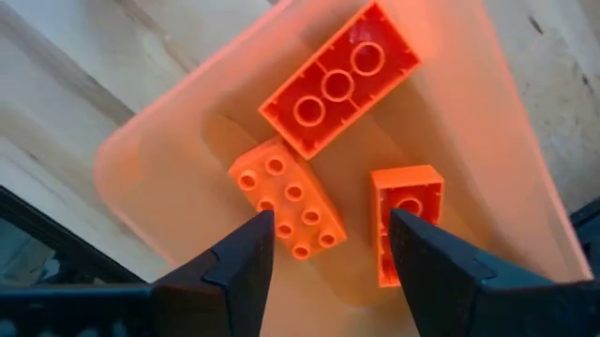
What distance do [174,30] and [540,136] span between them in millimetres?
192

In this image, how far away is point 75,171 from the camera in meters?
0.172

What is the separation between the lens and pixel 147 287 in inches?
1.42

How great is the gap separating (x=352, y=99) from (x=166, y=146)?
10.5 centimetres

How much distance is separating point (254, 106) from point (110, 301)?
128 millimetres

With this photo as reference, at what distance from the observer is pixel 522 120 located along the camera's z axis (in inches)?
6.12

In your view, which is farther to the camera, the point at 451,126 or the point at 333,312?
the point at 333,312

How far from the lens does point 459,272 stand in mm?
65

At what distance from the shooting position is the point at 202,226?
0.609ft

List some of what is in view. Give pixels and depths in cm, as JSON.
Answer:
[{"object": "translucent orange tray", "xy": [169, 140], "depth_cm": 16.3}]

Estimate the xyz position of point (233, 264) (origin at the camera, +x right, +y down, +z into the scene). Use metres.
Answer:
(-0.016, 0.021, 0.067)

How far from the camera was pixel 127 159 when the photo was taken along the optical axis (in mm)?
168

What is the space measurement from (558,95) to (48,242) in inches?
11.98

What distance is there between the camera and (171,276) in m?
0.062

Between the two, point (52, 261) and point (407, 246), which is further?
point (52, 261)

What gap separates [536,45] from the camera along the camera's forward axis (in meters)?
0.141

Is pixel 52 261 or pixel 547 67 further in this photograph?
pixel 52 261

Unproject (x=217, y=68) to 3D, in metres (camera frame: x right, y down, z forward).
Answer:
(-0.042, -0.049, 0.148)
